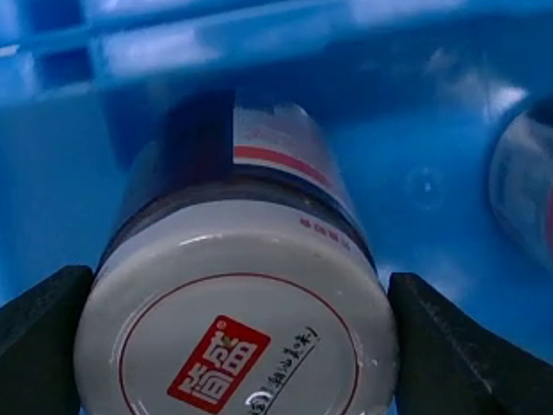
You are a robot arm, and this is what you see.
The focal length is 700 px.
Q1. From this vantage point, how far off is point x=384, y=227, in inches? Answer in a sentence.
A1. Relative to the camera, point x=384, y=227 sits at a depth of 10.4 in.

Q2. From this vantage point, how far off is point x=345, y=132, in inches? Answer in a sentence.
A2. Relative to the camera, point x=345, y=132 sits at a depth of 10.0 in.

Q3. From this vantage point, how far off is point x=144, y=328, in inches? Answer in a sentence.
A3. Relative to the camera, point x=144, y=328 sits at a depth of 4.7 in.

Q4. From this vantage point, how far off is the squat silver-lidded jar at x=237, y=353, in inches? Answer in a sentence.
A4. Relative to the camera, the squat silver-lidded jar at x=237, y=353 sits at a depth of 4.7 in.

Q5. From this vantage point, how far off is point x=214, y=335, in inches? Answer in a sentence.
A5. Relative to the camera, point x=214, y=335 sits at a depth of 4.7 in.

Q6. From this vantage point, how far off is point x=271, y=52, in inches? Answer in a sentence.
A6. Relative to the camera, point x=271, y=52 sits at a depth of 5.5 in.

